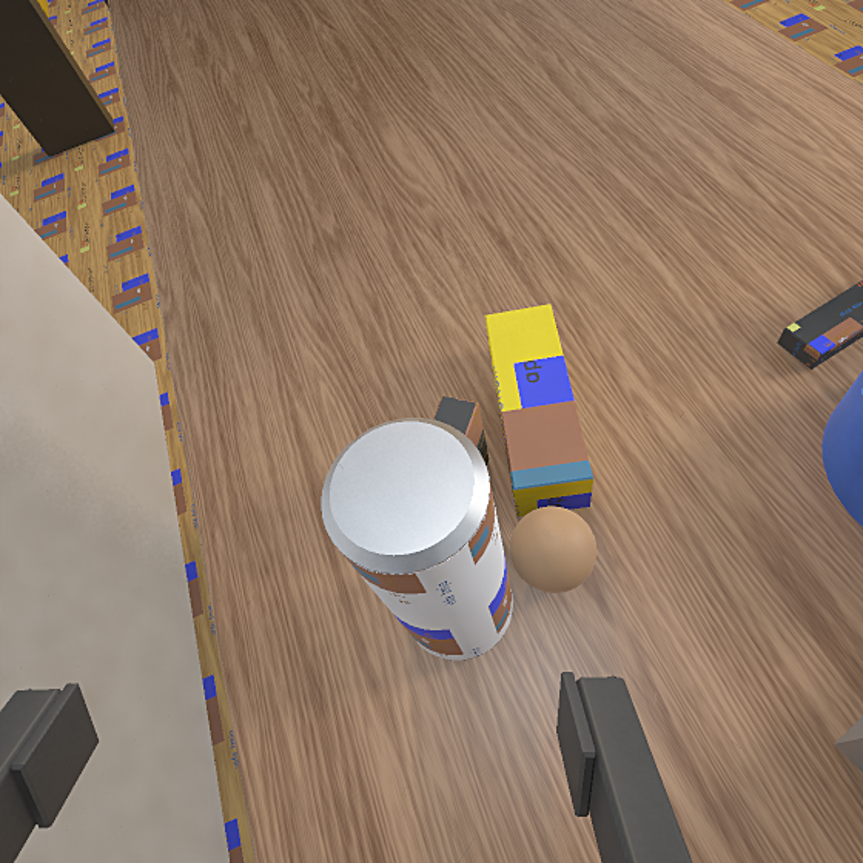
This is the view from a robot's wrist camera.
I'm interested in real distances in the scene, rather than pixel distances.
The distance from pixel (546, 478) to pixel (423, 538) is 5.0 inches.
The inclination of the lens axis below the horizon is 57°.
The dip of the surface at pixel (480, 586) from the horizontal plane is 90°.
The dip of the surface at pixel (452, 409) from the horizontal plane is 0°.
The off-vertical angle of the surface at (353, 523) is 90°.
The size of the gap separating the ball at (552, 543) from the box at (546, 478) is 0.3 inches.
